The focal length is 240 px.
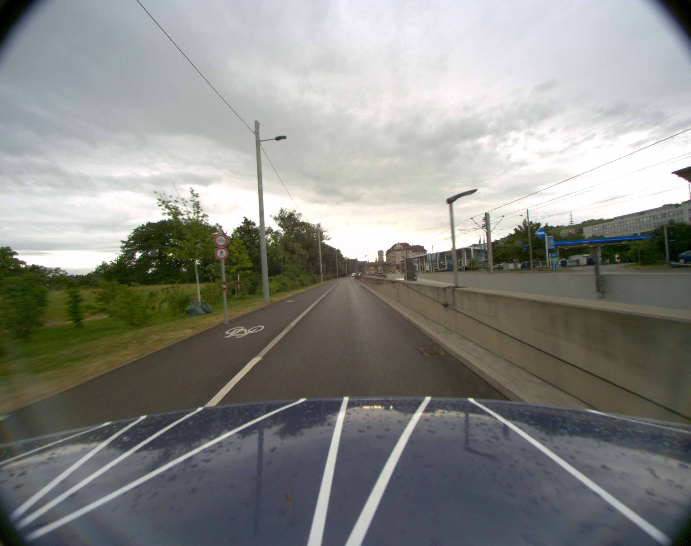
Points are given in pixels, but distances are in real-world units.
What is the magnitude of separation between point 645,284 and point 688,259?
106 ft

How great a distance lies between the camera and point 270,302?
587 inches

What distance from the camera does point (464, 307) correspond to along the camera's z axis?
472 cm

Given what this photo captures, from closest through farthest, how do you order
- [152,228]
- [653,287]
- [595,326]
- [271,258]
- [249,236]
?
1. [653,287]
2. [595,326]
3. [249,236]
4. [271,258]
5. [152,228]

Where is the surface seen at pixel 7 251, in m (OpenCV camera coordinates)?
(-74.95, -5.45, 53.65)

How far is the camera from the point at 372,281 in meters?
22.4

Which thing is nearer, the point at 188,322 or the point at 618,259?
the point at 188,322

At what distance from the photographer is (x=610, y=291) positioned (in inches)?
424

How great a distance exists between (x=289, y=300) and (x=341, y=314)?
7106 mm

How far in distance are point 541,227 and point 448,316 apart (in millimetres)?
57618

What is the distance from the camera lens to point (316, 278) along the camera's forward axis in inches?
1754

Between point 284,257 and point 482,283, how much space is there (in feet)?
79.3

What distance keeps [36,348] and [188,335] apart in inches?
160

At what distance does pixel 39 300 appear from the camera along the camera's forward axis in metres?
9.17

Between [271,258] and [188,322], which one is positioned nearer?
[188,322]

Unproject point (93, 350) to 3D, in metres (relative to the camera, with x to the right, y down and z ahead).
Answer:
(-6.36, 1.88, 6.10)

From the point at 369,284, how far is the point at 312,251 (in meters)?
39.1

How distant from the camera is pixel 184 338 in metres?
6.83

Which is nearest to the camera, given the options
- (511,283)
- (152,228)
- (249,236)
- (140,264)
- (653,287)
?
(653,287)

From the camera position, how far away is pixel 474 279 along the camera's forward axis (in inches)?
878

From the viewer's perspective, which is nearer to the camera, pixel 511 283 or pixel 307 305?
pixel 307 305

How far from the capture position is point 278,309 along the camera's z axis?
11.9 m

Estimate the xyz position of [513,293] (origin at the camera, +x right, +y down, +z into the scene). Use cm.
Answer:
(1179, 122, 1714)
